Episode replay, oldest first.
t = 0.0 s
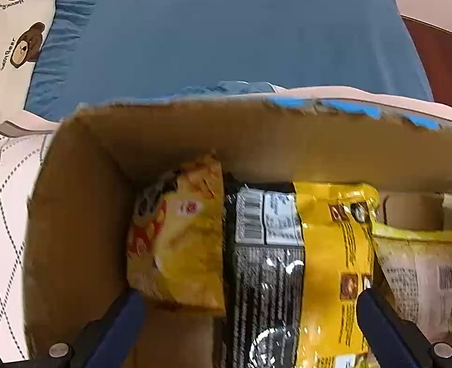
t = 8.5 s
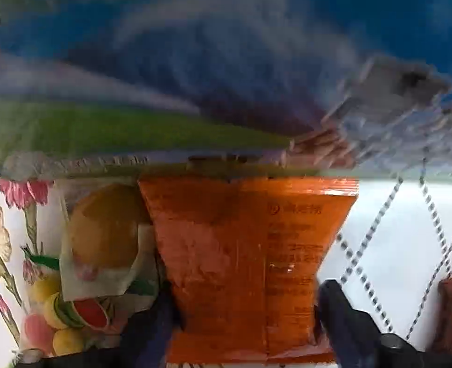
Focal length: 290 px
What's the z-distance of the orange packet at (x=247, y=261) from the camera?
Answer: 95 millimeters
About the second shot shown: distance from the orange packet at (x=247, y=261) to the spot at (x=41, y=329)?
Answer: 103 millimeters
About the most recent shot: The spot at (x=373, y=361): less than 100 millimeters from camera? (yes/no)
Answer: yes
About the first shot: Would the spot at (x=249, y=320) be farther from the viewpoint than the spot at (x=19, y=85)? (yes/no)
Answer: no
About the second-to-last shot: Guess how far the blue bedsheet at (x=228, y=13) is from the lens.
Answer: 646 millimeters
